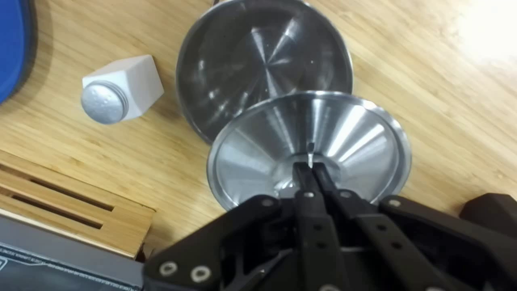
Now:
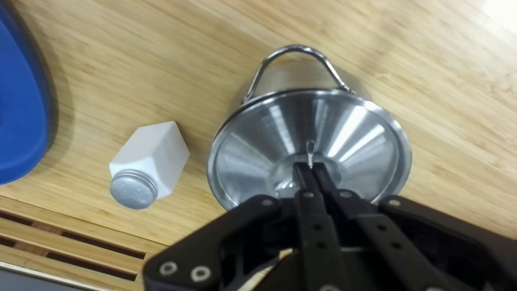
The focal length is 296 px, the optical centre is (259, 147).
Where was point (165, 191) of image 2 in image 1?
[136, 111]
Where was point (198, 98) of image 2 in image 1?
[175, 30]
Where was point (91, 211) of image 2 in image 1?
[62, 159]
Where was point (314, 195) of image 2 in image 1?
on the gripper
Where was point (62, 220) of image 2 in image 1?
[31, 167]
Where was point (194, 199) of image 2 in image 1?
[166, 147]
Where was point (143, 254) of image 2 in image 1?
[112, 207]
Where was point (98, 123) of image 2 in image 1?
[76, 56]
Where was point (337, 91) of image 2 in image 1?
moved
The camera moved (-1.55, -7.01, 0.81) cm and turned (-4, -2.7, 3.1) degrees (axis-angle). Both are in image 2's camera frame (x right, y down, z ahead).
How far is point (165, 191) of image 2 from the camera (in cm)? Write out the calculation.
Match in image 1: (136, 111)
Lens distortion: small
Without the rotation = (136, 111) rotated by (4, 2.7, -3.1) degrees = (149, 97)
Shift in y = 97 - 191 = -94 px
Pixels from centre = 97 - 147 = -50 px
Depth = (focal length × move down - pixels from centre × move ahead) / shift = (296 × (-7.01) - (-50) × 0.81) / (-94) = (-2074.96 - (-40.5)) / (-94) = -2034.46 / (-94) = 21.6 cm
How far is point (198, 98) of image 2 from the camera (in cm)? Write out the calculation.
Match in image 1: (175, 30)
Lens distortion: small
Without the rotation = (175, 30) rotated by (4, 2.7, -3.1) degrees = (181, 12)
Shift in y = 12 - 98 = -86 px
Pixels from centre = 12 - 147 = -135 px
Depth = (focal length × move down - pixels from centre × move ahead) / shift = (296 × (-7.01) - (-135) × 0.81) / (-86) = (-2074.96 - (-109.35)) / (-86) = -1965.61 / (-86) = 22.9 cm
